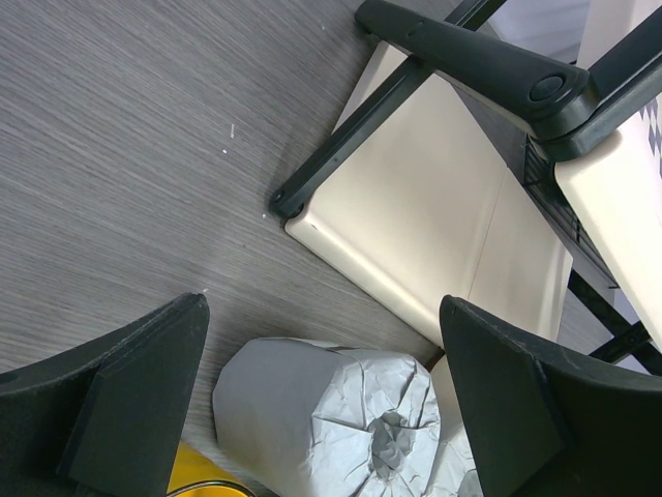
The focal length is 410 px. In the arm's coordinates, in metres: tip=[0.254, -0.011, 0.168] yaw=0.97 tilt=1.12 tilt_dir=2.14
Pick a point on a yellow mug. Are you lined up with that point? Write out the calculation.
Yellow mug: at (197, 476)
Spot straight below the gripper: (177, 296)
Error right in the image ≈ -0.014 m, after correcting for the viewing angle (in raw pixels, the point is right of the landing spot)
Error up in the image ≈ -0.085 m
Image right, in the arm's axes = (cos(yaw), sin(yaw)) = (cos(0.97), sin(0.97)) = (0.565, 0.825)
Image up, in the arm's axes = (-sin(yaw), cos(yaw)) = (-0.825, 0.565)
Move = error right * image right + error up * image up = -0.014 * (0.565, 0.825) + (-0.085) * (-0.825, 0.565) = (0.062, -0.060) m
New position = tip + move = (0.254, -0.011) + (0.062, -0.060) = (0.316, -0.071) m
Distance to move = sqrt(0.062^2 + (-0.060)^2) = 0.086 m
Lined up (within 0.02 m)? 0.086 >= 0.02, so no
